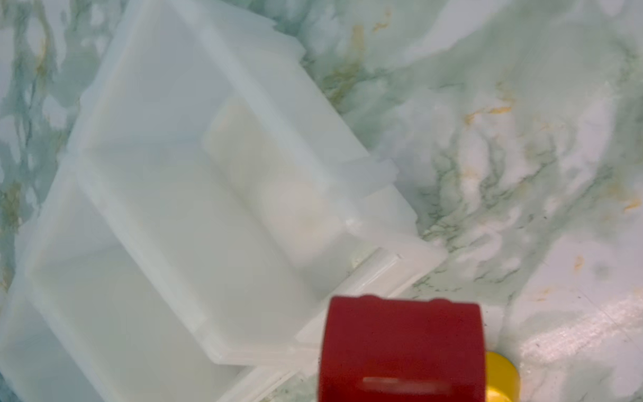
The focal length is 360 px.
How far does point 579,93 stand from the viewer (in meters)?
0.157

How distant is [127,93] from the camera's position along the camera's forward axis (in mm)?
209

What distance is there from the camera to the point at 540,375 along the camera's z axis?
0.192m

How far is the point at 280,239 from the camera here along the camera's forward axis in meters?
0.268

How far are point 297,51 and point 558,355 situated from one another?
23.1cm

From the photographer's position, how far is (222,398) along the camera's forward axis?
0.276 m

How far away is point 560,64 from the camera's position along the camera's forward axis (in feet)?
0.523

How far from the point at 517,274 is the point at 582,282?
0.034m

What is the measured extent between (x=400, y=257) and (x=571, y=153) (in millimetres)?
101

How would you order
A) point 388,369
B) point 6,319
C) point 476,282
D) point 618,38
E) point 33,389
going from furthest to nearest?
point 33,389, point 6,319, point 476,282, point 618,38, point 388,369

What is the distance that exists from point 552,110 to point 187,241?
214mm

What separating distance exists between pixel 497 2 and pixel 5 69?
43.4 centimetres

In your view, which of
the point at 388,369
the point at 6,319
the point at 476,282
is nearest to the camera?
the point at 388,369

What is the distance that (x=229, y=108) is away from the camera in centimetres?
26.8

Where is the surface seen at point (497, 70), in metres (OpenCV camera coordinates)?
(0.092, -0.064, 0.175)

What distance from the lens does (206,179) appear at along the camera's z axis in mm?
270

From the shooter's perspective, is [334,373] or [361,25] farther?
[361,25]

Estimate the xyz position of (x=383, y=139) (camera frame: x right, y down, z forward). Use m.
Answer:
(0.040, -0.035, 0.215)

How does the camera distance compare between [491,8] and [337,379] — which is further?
[491,8]

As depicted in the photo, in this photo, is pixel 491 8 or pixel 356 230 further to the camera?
pixel 491 8

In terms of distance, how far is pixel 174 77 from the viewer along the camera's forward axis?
0.717ft

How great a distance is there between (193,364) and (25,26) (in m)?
0.306

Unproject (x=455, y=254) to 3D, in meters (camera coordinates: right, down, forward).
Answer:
(0.083, 0.031, 0.205)
